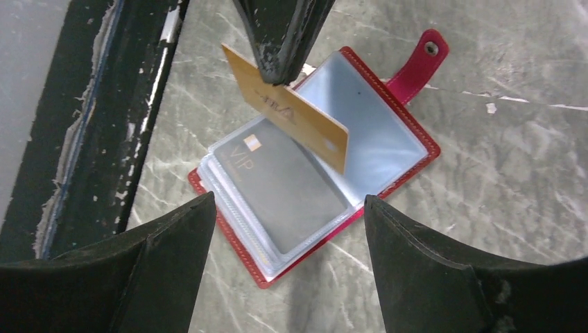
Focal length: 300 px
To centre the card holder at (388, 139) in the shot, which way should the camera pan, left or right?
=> Right.
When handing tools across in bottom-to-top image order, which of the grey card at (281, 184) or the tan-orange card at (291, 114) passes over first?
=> The grey card.
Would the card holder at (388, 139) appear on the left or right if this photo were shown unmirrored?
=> Right.
